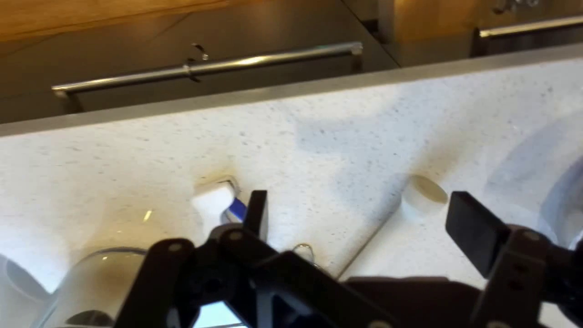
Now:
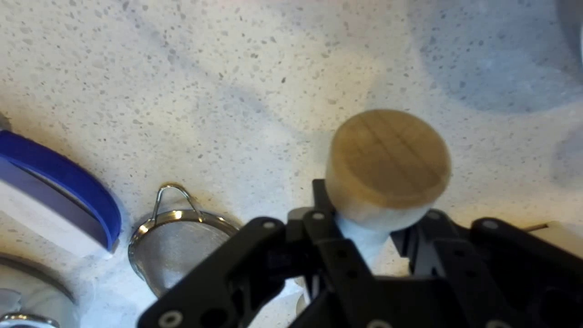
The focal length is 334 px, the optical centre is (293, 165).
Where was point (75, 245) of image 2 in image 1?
hidden
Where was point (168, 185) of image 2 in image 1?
[304, 244]
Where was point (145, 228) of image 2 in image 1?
hidden
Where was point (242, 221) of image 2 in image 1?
[333, 274]
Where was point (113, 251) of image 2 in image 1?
hidden
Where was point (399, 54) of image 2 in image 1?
hidden
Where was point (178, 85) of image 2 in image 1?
[345, 198]
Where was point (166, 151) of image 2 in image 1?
[315, 227]
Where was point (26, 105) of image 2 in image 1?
[256, 188]
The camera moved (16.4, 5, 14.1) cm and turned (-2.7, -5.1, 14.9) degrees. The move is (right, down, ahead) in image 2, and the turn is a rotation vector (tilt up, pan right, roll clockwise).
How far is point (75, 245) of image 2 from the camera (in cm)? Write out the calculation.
Match in image 1: hidden, so can't triangulate
Depth by eye ≈ 25.8 cm
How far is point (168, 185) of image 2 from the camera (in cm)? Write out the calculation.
Match in image 1: (304, 244)
Lens distortion: small
With the camera's turn undone = (304, 244) rotated by (2.7, 5.1, -14.9) degrees = (351, 219)
Shift in x = 351 - 168 = 183 px
Pixels from centre = 351 - 293 = 58 px
Depth = (focal length · move right - pixels from centre · move ahead) / shift = (334 · 16.4 - 58 · 14.1) / 183 = (5477.6 - 817.8) / 183 = 4659.8 / 183 = 25.5 cm
